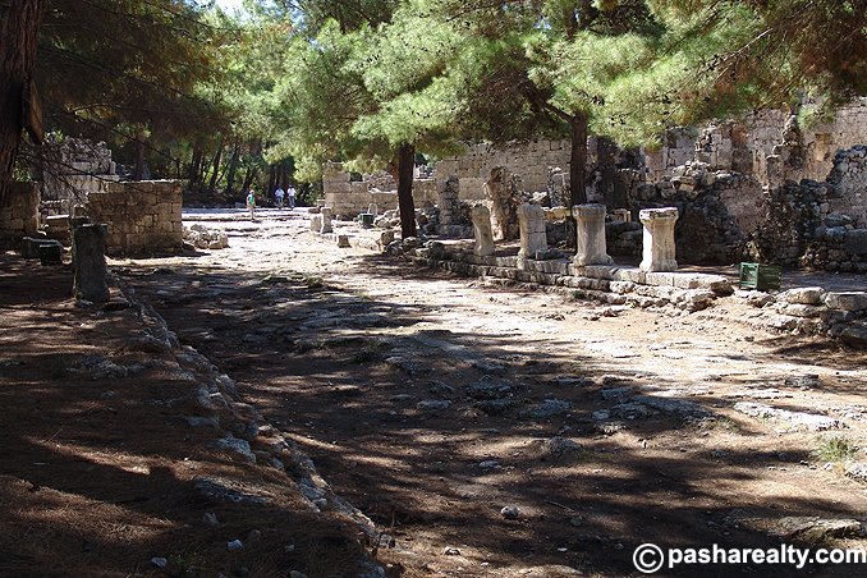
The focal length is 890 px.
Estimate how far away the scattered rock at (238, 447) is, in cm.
507.4
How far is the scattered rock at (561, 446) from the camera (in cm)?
613.7
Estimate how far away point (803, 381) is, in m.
7.914
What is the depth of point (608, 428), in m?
6.621
